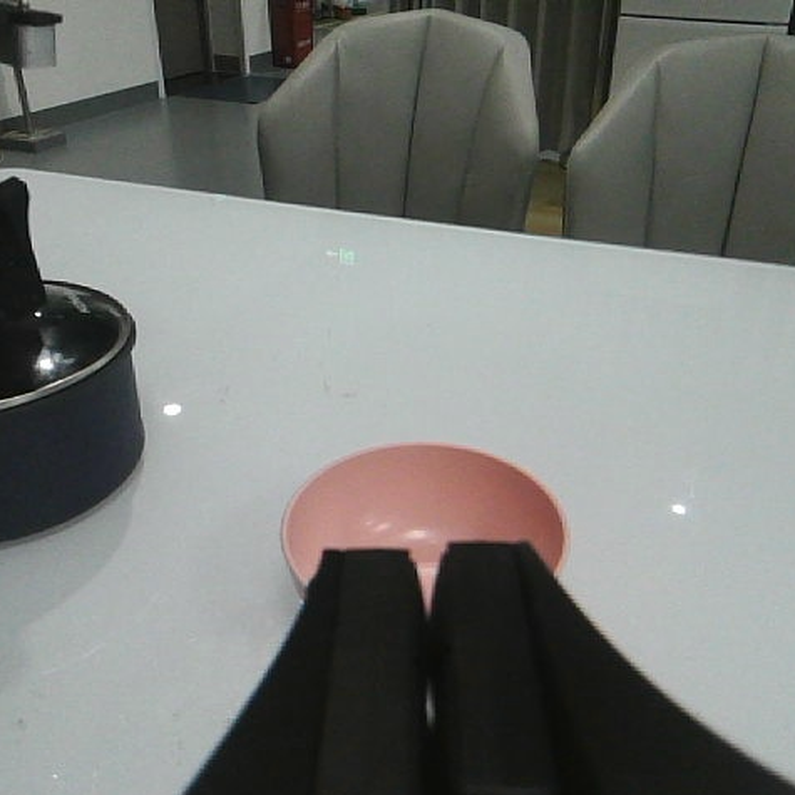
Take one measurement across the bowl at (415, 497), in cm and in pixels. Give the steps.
True size ≈ 13.3 cm
Edge pixels: (283, 523), (564, 523)
Size in pixels = 564 - 283 = 281 px
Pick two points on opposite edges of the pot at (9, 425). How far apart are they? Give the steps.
True size ≈ 11.6 cm
Edge pixels: (10, 325), (10, 538)
Size in pixels = 538 - 325 = 213 px
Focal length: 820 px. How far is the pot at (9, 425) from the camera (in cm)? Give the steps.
Distance = focal length * true size / size in pixels = 820 * 11.6 / 213 = 44.7 cm
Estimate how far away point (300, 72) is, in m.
1.36
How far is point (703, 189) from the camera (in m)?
1.23
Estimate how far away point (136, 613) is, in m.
0.41
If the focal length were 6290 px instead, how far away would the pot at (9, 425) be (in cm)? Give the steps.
Distance = focal length * true size / size in pixels = 6290 * 11.6 / 213 = 342.6 cm
